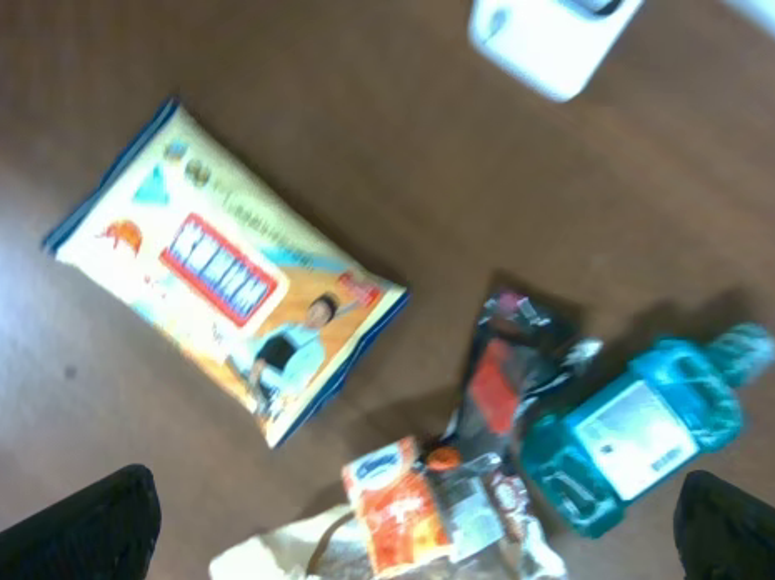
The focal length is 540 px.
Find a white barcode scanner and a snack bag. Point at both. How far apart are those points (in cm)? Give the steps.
White barcode scanner: at (547, 39), depth ≈ 34.5 cm
Snack bag: at (184, 235), depth ≈ 37.3 cm
Difference in the image plane ≈ 27.4 cm
Depth difference = 37.3 − 34.5 = 2.8 cm
Distance = √(difference in the image plane² + depth difference²) = √(27.4² + 2.8²) = 27.5 cm
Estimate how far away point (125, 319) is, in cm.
40.3
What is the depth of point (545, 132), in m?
0.391
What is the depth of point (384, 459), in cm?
35.5
